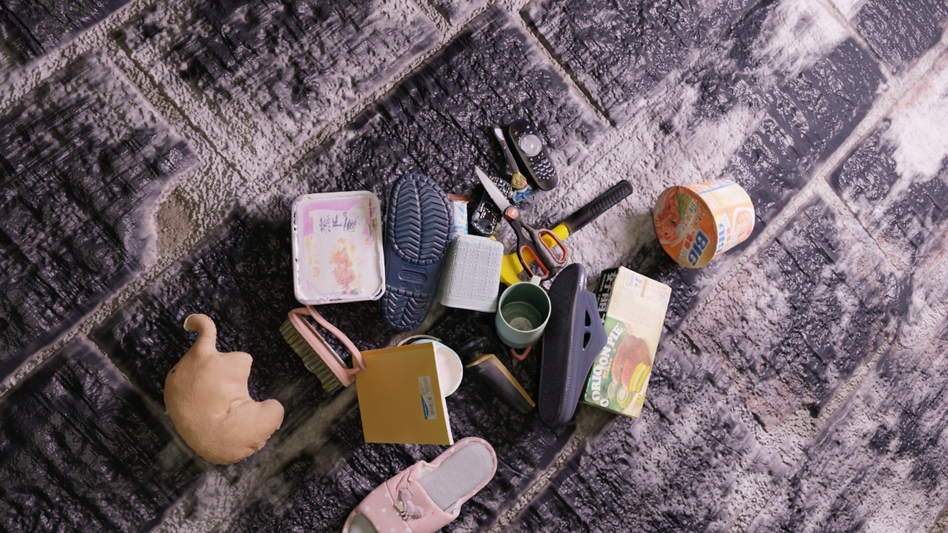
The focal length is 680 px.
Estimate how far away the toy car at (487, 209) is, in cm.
115.6
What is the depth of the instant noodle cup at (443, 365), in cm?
105.5
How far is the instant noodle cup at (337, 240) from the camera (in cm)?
105.9
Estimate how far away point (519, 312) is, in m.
1.064
